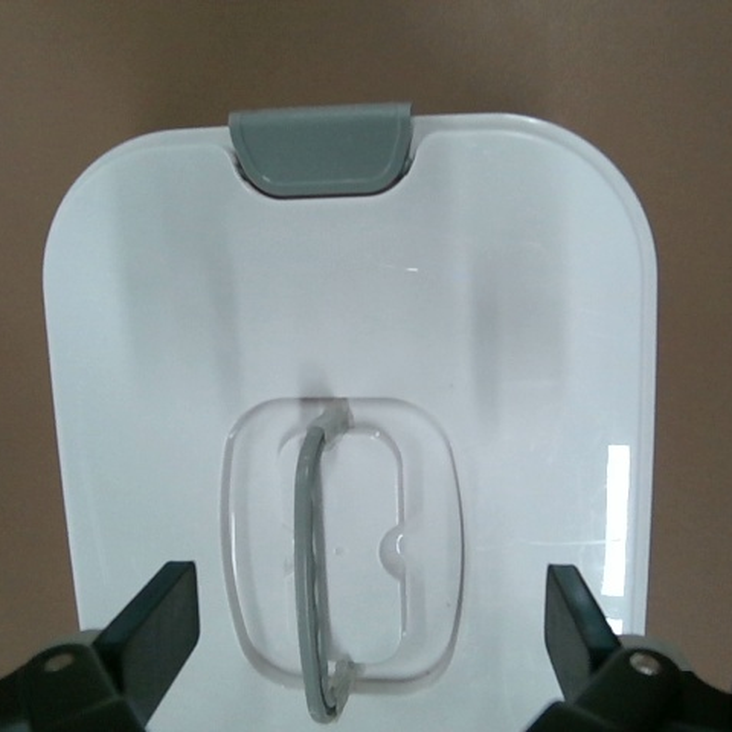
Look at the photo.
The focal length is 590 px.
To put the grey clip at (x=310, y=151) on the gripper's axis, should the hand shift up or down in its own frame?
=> Up.
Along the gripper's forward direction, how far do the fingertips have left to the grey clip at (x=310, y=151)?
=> 51 mm.
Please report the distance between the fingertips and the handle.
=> 79 mm.
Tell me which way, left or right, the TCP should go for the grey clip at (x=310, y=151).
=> Left.
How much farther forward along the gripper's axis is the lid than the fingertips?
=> 66 mm.
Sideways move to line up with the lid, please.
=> Left: 6 mm.
